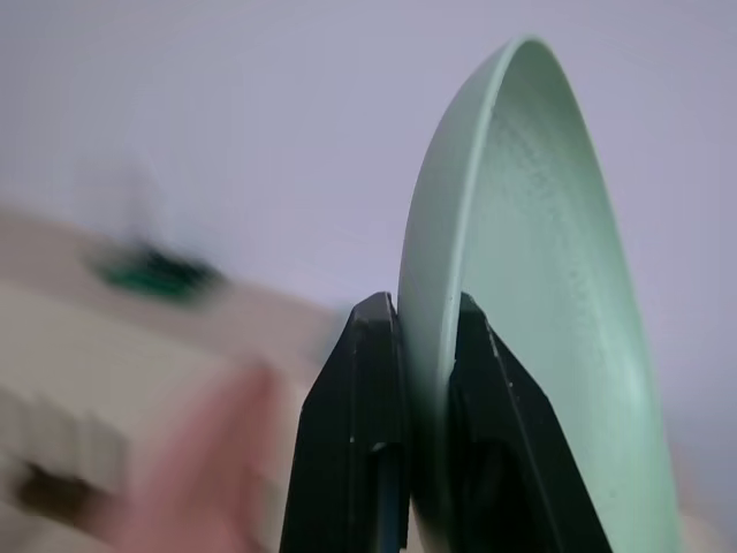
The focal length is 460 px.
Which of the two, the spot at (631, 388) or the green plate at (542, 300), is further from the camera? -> spot at (631, 388)
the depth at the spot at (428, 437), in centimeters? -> 6.7
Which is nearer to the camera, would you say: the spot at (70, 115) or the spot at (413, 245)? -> spot at (413, 245)
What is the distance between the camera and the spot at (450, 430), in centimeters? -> 6.5
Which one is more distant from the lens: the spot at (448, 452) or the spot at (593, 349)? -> spot at (593, 349)
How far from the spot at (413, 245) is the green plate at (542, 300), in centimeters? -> 11.3
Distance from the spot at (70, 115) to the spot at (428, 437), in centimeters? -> 95.5
